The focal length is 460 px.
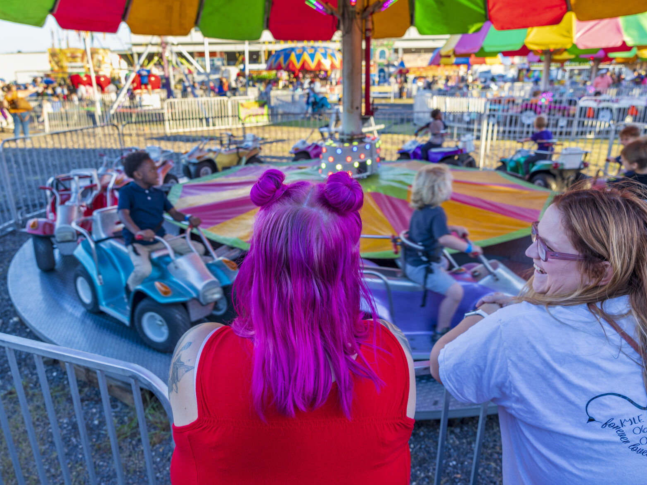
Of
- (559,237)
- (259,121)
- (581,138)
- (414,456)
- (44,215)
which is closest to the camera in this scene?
(559,237)

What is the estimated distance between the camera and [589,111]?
14.9 metres

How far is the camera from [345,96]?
4.60m

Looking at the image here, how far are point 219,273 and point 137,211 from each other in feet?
2.76

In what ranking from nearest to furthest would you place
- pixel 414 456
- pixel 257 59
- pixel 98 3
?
pixel 414 456
pixel 98 3
pixel 257 59

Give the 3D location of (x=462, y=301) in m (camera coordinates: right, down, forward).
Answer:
(0.96, 0.41, 3.18)

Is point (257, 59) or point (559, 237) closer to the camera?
point (559, 237)

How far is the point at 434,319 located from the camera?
10.6 feet

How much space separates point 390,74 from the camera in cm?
4000

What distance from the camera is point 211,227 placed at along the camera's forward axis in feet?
14.7

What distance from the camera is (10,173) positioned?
975 centimetres

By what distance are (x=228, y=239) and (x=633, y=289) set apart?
3525mm

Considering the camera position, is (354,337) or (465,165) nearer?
(354,337)

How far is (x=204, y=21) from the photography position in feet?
14.4

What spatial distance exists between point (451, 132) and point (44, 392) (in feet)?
49.4

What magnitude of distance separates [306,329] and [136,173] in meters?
3.15

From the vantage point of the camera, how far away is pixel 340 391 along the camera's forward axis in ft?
2.97

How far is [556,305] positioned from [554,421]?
0.26 metres

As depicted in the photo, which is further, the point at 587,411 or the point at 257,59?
the point at 257,59

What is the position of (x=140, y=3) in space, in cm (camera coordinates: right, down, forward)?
(-154, -201, 381)

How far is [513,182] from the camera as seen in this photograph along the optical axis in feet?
19.3

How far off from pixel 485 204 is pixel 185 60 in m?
33.3

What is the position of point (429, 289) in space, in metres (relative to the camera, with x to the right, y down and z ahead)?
(0.74, 0.33, 3.22)
